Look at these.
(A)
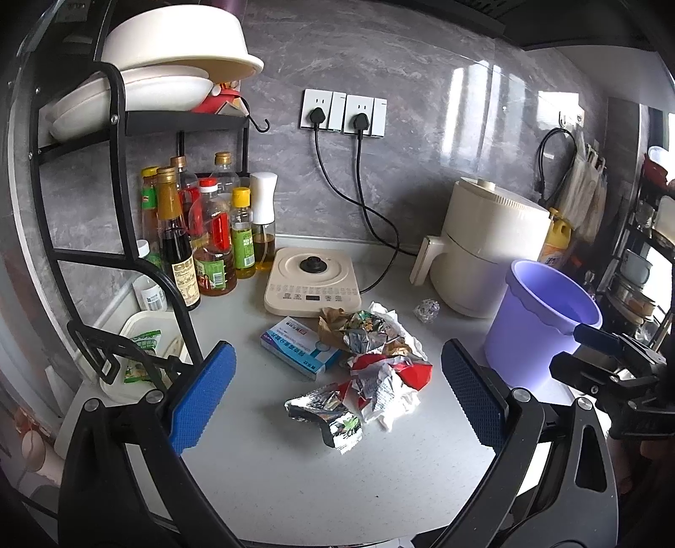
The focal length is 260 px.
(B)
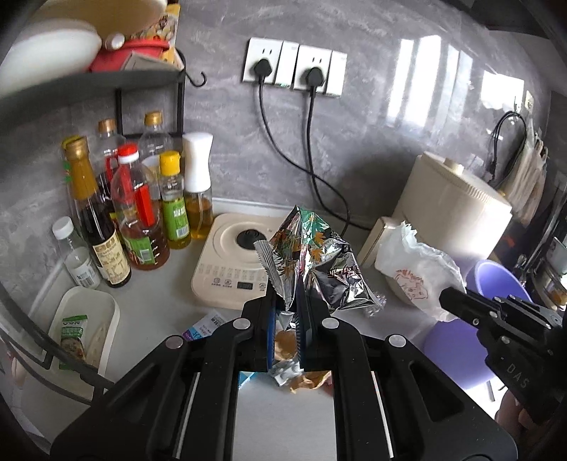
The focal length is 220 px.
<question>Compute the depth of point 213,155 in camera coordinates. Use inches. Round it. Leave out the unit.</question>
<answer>16</answer>
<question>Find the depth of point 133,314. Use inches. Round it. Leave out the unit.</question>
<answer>10</answer>
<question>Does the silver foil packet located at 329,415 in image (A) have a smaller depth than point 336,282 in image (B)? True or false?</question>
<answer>false</answer>
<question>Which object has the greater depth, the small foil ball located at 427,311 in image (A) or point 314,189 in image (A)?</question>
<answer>point 314,189 in image (A)</answer>
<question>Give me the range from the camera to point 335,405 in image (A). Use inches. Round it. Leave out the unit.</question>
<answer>10</answer>
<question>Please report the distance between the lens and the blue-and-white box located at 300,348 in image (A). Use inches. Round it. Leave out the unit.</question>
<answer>14</answer>
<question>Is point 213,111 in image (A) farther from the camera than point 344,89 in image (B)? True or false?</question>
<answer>false</answer>
